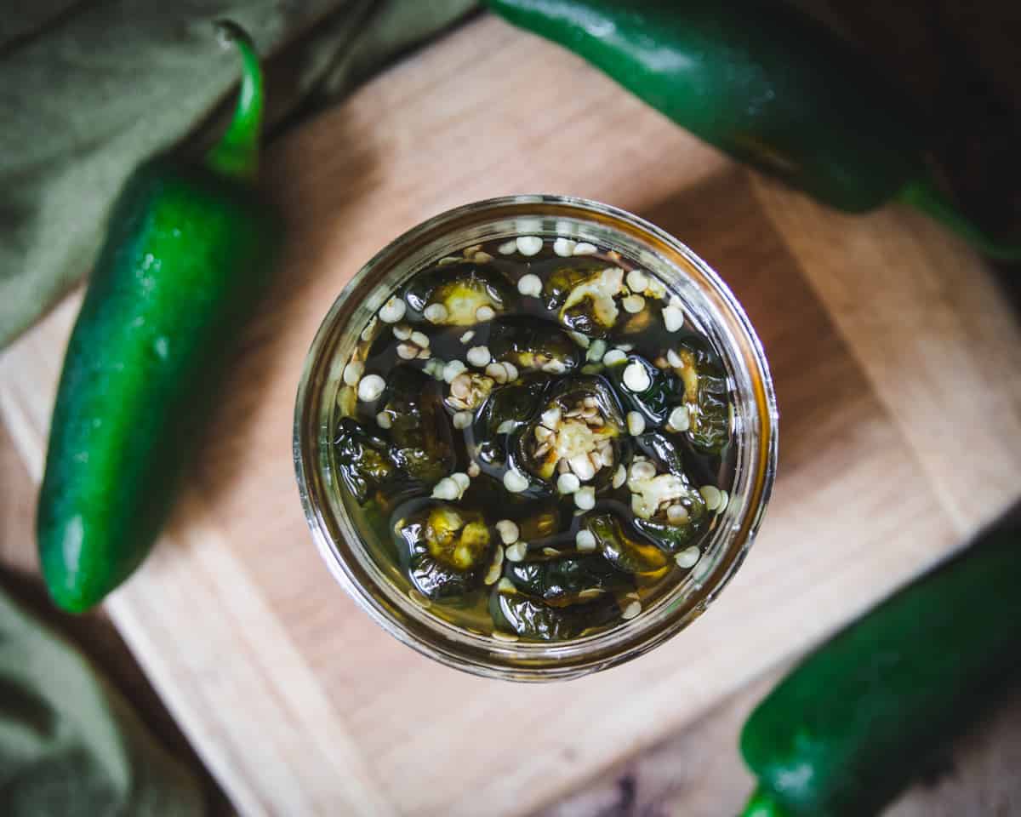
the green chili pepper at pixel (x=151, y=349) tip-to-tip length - 108 mm
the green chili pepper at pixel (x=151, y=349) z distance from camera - 233 mm
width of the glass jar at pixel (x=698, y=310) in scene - 81 mm
